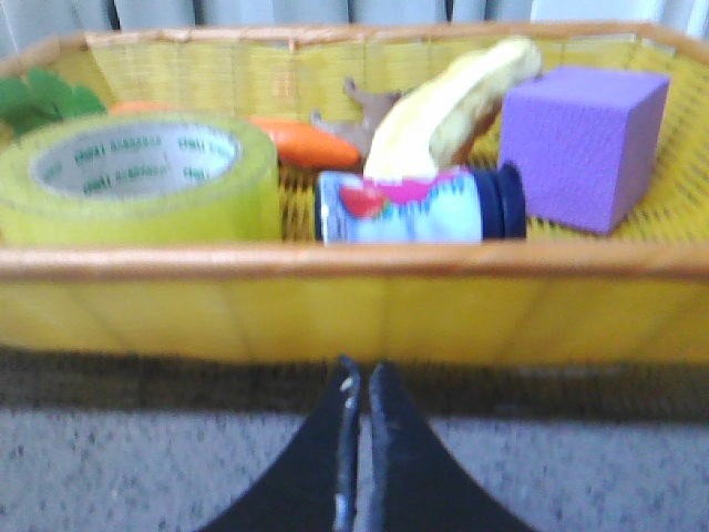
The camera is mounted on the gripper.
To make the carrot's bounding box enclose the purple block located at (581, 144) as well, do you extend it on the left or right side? right
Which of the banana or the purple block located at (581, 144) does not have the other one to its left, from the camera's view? the banana
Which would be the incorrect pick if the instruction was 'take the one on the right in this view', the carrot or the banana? the carrot
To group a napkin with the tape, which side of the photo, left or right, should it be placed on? left
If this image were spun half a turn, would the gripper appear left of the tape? yes
